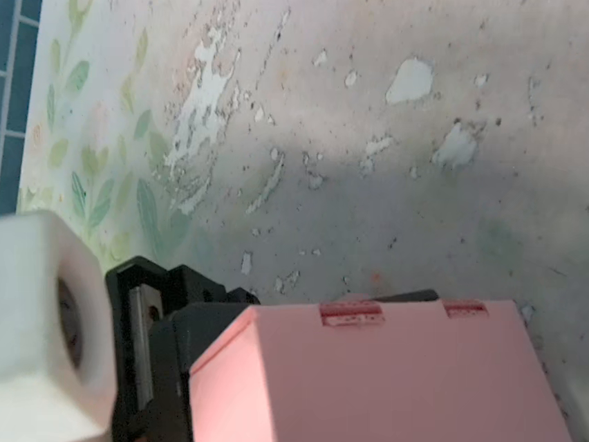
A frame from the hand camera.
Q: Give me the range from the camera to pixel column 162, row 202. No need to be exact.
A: Depth: 33 cm.
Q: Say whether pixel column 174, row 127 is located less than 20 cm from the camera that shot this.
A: no
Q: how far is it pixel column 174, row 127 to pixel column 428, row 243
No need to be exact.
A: My estimate is 20 cm.
